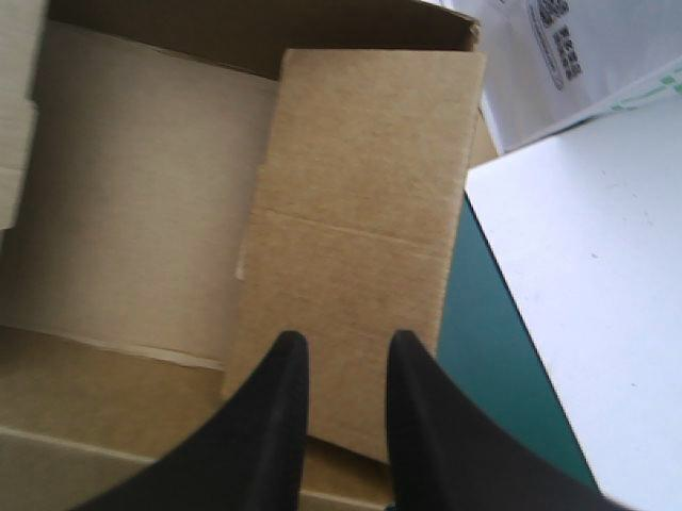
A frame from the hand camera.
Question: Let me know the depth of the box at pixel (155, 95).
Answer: about 31.4 cm

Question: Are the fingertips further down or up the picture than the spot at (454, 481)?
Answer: up

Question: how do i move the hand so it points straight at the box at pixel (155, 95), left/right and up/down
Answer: 11.2 cm left, then 3.7 cm up

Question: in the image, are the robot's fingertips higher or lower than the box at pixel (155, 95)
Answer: lower

